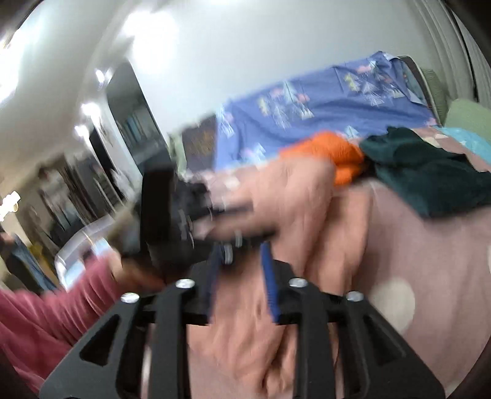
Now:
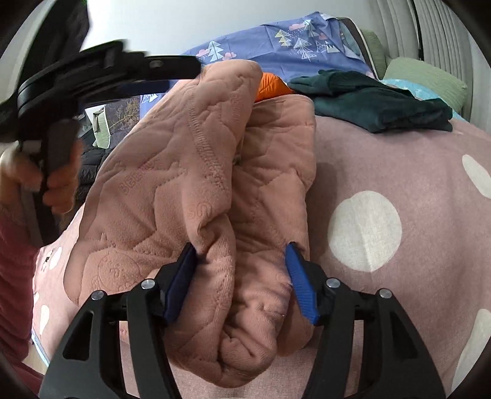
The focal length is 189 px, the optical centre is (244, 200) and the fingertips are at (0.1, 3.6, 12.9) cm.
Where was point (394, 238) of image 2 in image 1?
[406, 321]
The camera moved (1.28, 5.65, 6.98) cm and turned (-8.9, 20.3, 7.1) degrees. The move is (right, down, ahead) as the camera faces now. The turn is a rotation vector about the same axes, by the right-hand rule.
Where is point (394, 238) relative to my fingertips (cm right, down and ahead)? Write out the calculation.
In image 1: (406, 321)
Lens distortion: too large to triangulate
Depth by eye ~ 11.2 cm
Right of the camera ~ 11.9 cm
Down from the camera ~ 2.9 cm
Offset = (right, down, depth) - fingertips = (11.9, 2.9, 11.2) - (0.1, 3.6, 12.9) = (11.8, -0.7, -1.7) cm
Between the fingers? no
